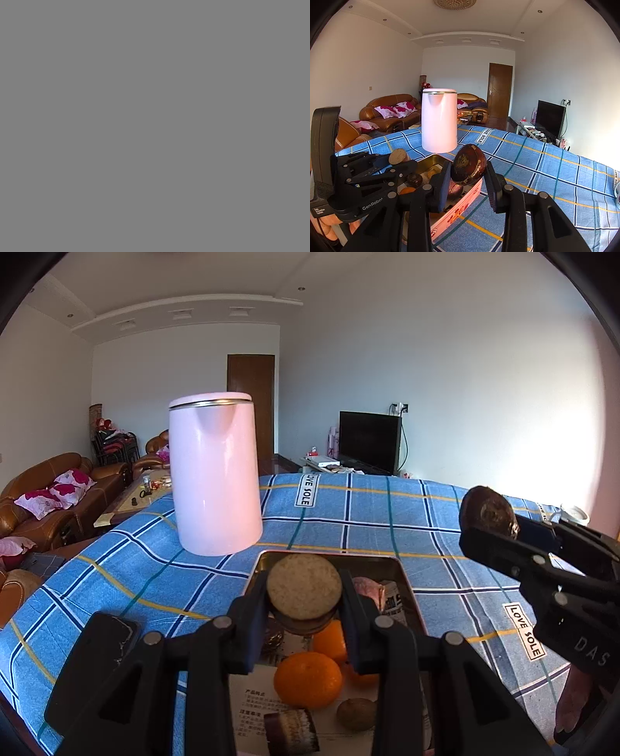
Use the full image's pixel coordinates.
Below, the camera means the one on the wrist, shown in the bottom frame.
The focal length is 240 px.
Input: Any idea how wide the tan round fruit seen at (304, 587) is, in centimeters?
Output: 3.3 cm
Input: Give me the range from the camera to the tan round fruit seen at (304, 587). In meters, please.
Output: 0.098 m
